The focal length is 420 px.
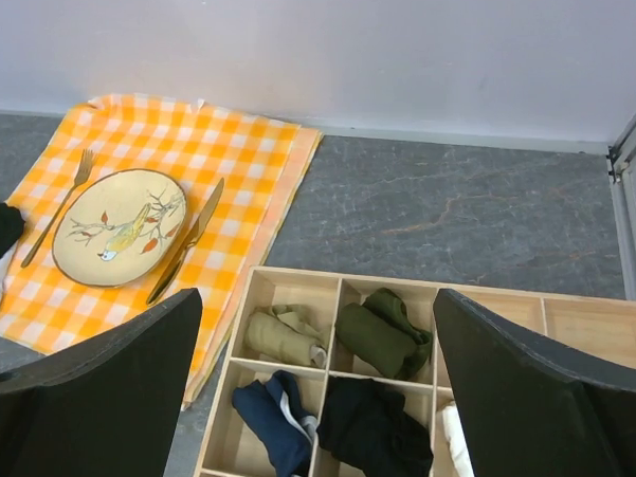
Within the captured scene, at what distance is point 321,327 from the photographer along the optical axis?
481 mm

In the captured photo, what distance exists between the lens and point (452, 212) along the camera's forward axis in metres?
0.557

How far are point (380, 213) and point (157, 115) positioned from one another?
0.429 m

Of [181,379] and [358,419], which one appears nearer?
[181,379]

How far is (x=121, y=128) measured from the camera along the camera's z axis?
72.4 centimetres

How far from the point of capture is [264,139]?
26.14 inches

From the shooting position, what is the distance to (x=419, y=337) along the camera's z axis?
0.437m

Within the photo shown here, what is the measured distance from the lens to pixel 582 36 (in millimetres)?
467

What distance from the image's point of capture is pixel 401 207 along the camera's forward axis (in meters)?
0.572

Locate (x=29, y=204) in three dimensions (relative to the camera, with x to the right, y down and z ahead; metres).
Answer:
(-0.466, -0.055, 0.667)

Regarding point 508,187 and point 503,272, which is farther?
point 508,187

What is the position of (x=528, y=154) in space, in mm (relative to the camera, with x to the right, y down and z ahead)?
(302, -120, 587)

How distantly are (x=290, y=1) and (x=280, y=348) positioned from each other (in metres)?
0.416

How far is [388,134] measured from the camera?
2.100ft

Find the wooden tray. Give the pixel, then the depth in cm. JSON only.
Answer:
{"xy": [315, 390], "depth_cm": 44.1}

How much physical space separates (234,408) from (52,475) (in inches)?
16.28

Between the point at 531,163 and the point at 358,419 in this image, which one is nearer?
the point at 358,419

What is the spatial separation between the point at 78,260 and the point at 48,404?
1.952 feet
